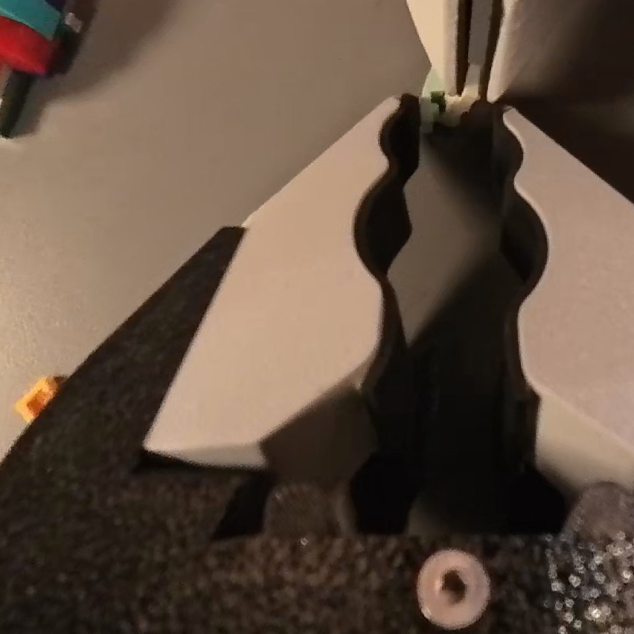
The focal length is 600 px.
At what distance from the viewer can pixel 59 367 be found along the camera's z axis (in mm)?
156

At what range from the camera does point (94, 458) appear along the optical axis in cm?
7.5

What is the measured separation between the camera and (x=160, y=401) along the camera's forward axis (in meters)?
0.078

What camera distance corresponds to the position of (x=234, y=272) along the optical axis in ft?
0.301

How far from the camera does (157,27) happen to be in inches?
6.26

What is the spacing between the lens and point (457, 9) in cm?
10.7

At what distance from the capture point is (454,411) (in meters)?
0.139

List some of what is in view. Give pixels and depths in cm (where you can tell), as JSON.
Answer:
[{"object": "grey table", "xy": [135, 218], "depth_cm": 15.6}, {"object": "loose orange brick", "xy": [39, 396]}]
